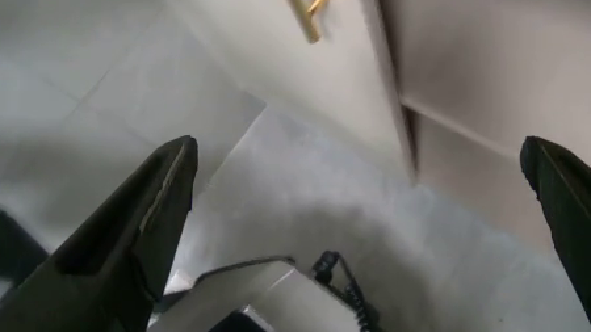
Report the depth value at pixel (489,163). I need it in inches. 26.8 in
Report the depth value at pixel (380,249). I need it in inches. 32.6 in
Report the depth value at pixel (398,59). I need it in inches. 19.8 in
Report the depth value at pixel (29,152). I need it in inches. 26.5 in
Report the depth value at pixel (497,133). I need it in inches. 17.3 in
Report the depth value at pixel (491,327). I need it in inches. 28.3 in
